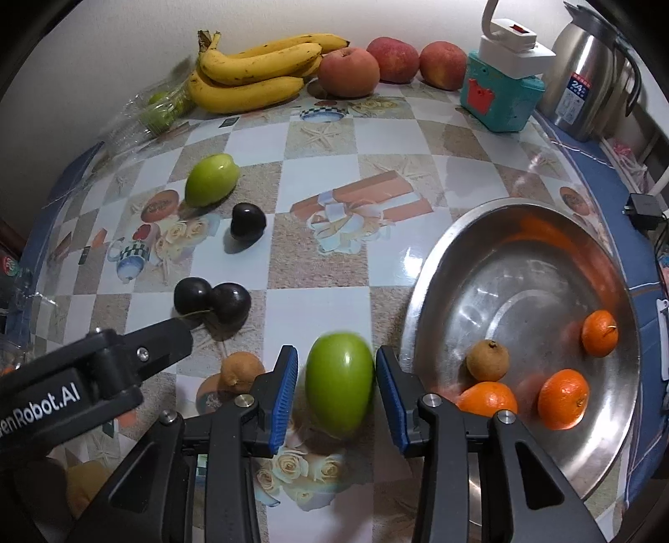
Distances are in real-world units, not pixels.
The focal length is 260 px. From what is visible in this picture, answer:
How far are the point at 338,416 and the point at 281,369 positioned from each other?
3.6 centimetres

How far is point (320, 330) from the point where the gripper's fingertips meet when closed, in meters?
0.028

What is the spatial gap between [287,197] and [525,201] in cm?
18.4

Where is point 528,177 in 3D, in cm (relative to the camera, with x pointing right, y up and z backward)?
(20.0, 11.3, -18.8)

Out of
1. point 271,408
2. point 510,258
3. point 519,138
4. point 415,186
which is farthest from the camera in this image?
point 519,138

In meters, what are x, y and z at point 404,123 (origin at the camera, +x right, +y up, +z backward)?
(0.074, 0.169, -0.218)

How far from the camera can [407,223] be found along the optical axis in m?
0.175

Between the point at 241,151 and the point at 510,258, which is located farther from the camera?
the point at 241,151

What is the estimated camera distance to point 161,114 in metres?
0.239

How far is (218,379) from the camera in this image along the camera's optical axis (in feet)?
0.481

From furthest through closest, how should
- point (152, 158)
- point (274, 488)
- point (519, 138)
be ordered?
1. point (152, 158)
2. point (519, 138)
3. point (274, 488)

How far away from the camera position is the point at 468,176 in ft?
0.614

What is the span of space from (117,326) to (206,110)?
0.282 m

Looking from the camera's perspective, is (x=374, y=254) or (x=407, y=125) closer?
(x=374, y=254)

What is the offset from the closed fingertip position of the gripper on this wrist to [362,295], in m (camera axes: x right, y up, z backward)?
(0.017, 0.031, -0.031)

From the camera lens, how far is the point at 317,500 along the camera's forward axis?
0.115m

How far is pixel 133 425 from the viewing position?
0.436 feet

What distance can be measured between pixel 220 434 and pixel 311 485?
0.319ft

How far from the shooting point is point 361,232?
175mm

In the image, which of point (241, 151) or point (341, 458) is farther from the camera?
point (241, 151)

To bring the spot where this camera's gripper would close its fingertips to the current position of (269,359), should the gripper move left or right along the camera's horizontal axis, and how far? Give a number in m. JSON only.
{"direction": "left", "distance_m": 0.040}

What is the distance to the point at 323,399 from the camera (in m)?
0.111

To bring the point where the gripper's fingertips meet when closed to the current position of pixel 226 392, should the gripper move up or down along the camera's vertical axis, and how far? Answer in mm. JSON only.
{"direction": "down", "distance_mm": 31}

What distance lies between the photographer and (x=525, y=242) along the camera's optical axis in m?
0.154

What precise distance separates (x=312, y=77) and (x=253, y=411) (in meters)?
0.385

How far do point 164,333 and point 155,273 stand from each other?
12.5cm

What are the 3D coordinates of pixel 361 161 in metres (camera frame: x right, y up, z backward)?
(0.024, 0.107, -0.200)
